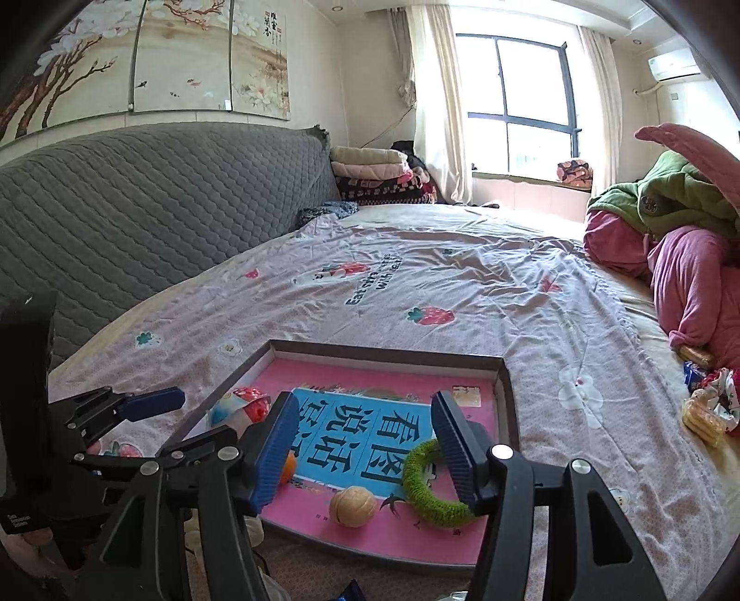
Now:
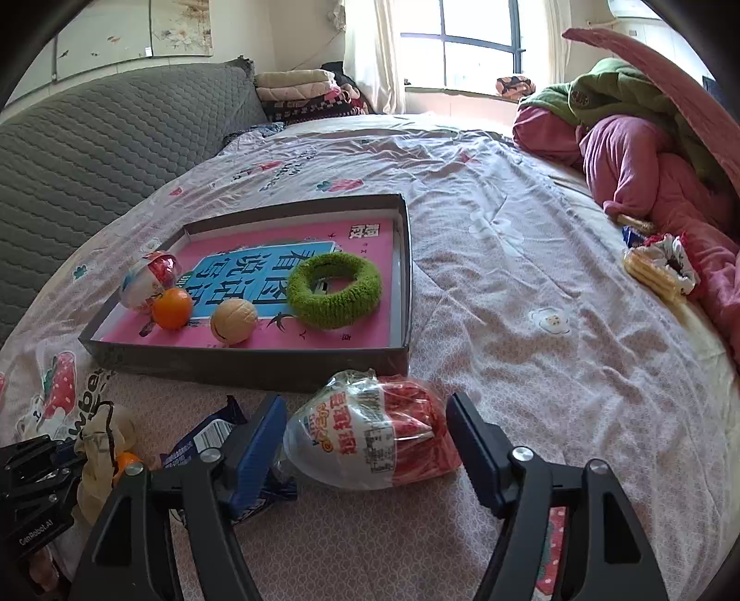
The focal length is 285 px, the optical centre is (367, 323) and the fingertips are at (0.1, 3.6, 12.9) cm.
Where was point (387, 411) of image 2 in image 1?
out of view
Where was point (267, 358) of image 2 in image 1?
[389, 561]
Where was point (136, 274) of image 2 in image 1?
[230, 413]
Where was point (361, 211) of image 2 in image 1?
[461, 370]
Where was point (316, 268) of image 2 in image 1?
[428, 454]
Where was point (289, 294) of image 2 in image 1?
[408, 487]
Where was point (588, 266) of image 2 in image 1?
[654, 431]
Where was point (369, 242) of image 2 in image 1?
[473, 413]
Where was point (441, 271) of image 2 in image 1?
[535, 454]
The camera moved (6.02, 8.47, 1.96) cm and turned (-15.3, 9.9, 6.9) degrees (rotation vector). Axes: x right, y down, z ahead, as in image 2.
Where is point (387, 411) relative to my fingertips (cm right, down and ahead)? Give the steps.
In image 1: out of view, so can't triangulate
Depth by eye ≈ 10.3 cm
Right of the camera = (x - centre x) × depth / focal length = (387 - 367) × 10.3 / 285 = 0.7 cm
Down from the camera = (y - centre y) × depth / focal length = (411 - 323) × 10.3 / 285 = 3.2 cm
Offset = (right, down, depth) - fingertips = (0.7, 3.2, 10.3) - (0.1, 3.6, 12.9) = (0.6, -0.4, -2.6) cm
Would closing now pinch that exact spot? maybe
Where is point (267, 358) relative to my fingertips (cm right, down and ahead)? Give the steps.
In image 1: (389, 561)
Lens distortion: too large to triangulate
Depth by eye ≈ 13.7 cm
Right of the camera ≈ -5.0 cm
Down from the camera ≈ 1.7 cm
Offset = (right, down, depth) - fingertips = (-5.0, 1.7, 13.7) - (0.1, 3.6, 12.9) = (-5.1, -1.9, 0.8) cm
Would closing now pinch that exact spot? no
